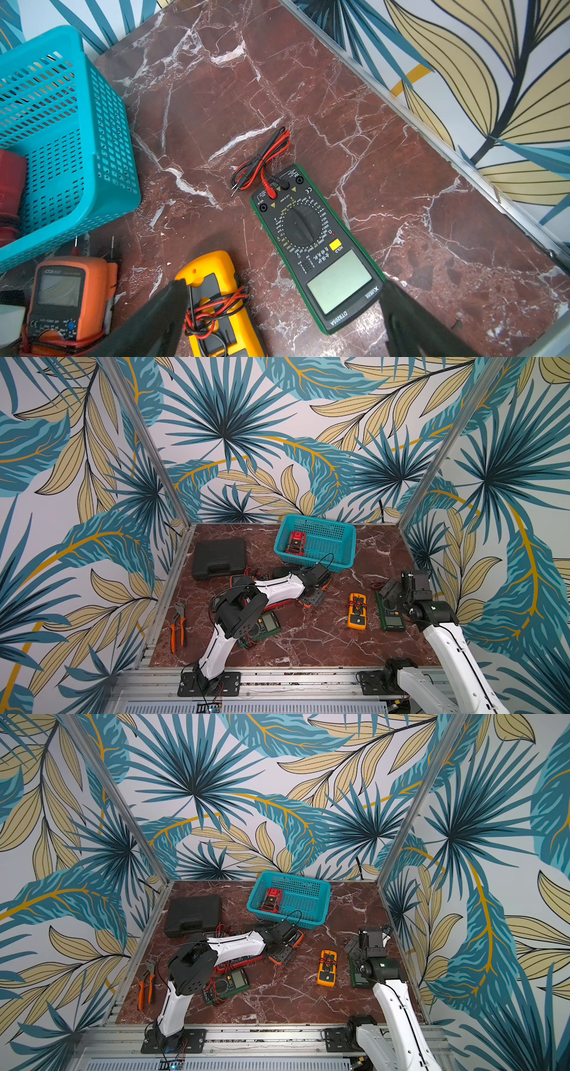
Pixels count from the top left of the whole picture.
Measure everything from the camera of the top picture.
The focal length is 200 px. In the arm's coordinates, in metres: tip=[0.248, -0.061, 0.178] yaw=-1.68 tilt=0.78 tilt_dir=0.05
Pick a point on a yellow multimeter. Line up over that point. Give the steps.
Yellow multimeter: pixel (215, 309)
Spot straight below the gripper: (300, 263)
Gap right in the image ≈ -0.093 m
Gap up in the image ≈ -0.044 m
Image right, in the arm's axes = (cos(yaw), sin(yaw)) = (cos(-1.68), sin(-1.68)) = (-0.109, -0.994)
Image up, in the arm's axes = (-sin(yaw), cos(yaw)) = (0.994, -0.109)
Move = gap right × image right + gap up × image up = -0.093 × (-0.109, -0.994) + (-0.044) × (0.994, -0.109) = (-0.034, 0.097) m
Goal = tip + move = (0.248, -0.061) + (-0.034, 0.097) = (0.214, 0.036) m
Distance to move = √((-0.034)² + 0.097²) = 0.103 m
Lined up before moving (within 0.02 m)? 0.103 ≥ 0.02, so no
